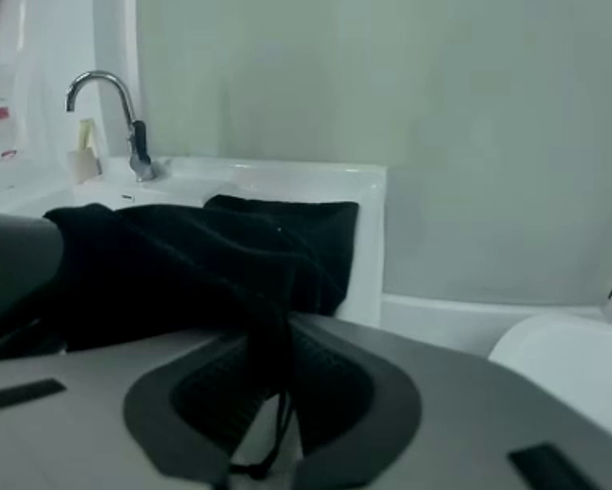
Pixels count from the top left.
Input: need distance point (170, 153) to point (167, 186)
I need it in cm. Digits only.
Output: 29.3
Input: What's the camera's distance to point (306, 199)? I need it in cm. Digits only.
Output: 40.4
Input: how far is it point (414, 224) to point (289, 8)
I need it in cm. Digits only.
Output: 57.0
Input: how much further is point (441, 229) than point (289, 8) from the cam
I need it in cm. Digits only.
Output: 18.1
Input: what depth is point (167, 186) at
I need it in cm. Digits only.
Output: 43.8
Input: Give me the direct distance from point (306, 199) to point (441, 229). I need it in cm. Digits only.
Output: 34.9
